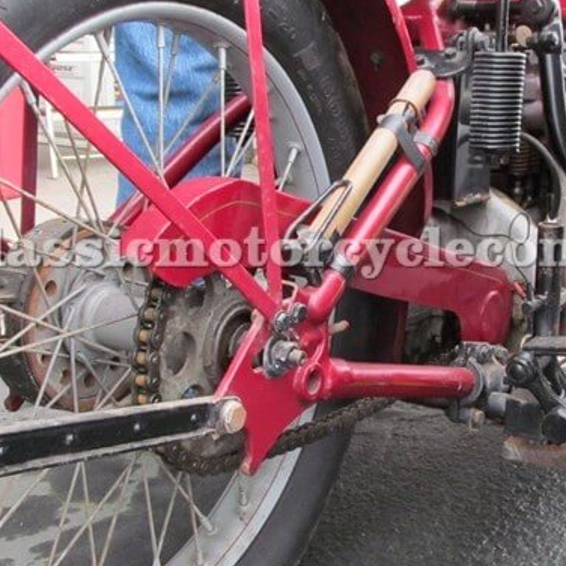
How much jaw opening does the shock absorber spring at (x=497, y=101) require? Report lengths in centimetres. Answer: Roughly 4.3 cm
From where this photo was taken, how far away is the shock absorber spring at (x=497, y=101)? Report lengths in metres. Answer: Roughly 1.152 m
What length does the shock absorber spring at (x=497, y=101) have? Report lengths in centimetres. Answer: Roughly 8.9 cm
